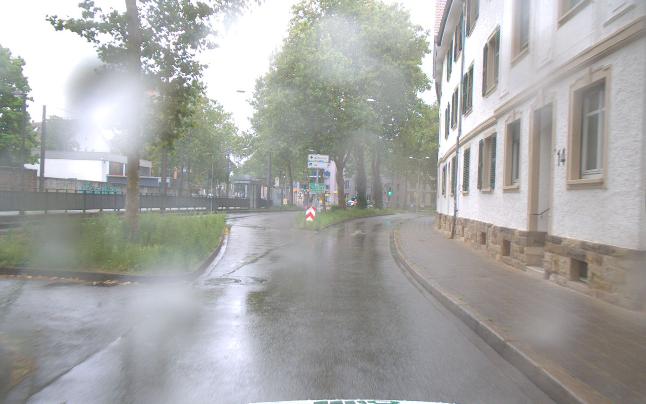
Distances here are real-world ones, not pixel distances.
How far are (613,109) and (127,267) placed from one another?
336 inches

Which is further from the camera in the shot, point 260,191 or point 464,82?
point 260,191

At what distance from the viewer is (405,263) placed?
14.3 metres

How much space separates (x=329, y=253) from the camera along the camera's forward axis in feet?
99.1

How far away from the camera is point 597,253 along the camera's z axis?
854 centimetres

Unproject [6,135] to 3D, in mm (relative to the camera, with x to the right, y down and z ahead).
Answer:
(-24098, -4541, 40683)

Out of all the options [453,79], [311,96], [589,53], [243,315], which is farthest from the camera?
[311,96]

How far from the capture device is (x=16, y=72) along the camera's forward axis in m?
41.9

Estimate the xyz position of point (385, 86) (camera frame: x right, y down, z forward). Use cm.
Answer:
(517, -969, 4904)

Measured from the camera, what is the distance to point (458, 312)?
303 inches

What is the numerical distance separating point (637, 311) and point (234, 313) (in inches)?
210

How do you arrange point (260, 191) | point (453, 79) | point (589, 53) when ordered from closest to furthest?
point (589, 53) < point (453, 79) < point (260, 191)

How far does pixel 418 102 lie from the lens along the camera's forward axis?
60057 millimetres

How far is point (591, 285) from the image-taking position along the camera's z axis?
8716mm

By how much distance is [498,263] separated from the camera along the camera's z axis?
1319 cm

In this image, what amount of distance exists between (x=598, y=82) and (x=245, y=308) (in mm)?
6684

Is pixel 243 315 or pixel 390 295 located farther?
pixel 390 295

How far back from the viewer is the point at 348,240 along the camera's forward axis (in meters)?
35.6

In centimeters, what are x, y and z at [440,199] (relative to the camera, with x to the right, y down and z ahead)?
(643, 6, 3101)

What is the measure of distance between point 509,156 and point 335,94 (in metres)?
28.9

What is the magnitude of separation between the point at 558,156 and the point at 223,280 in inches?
267

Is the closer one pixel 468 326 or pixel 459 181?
pixel 468 326

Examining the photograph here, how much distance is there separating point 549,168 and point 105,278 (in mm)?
8913
